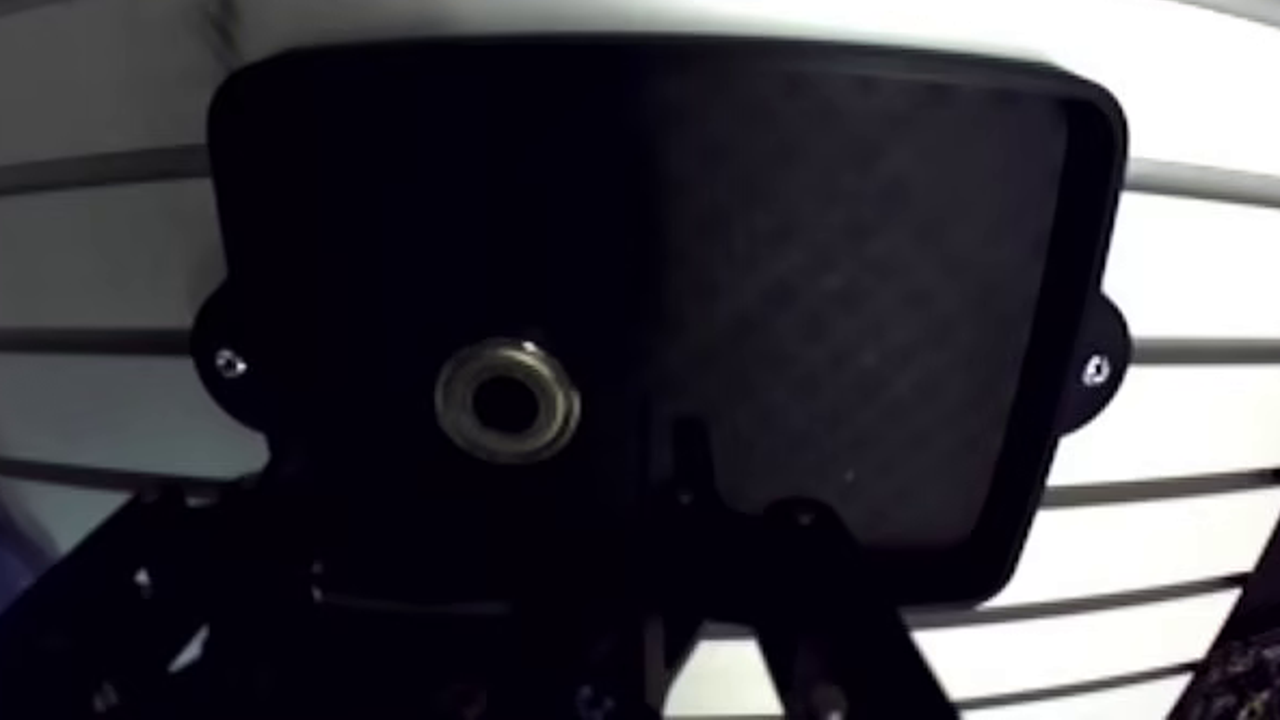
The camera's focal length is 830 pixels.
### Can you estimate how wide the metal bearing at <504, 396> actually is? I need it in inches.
Looks like 1.3in.

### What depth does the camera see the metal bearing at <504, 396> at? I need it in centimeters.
Roughly 19.5cm from the viewpoint.

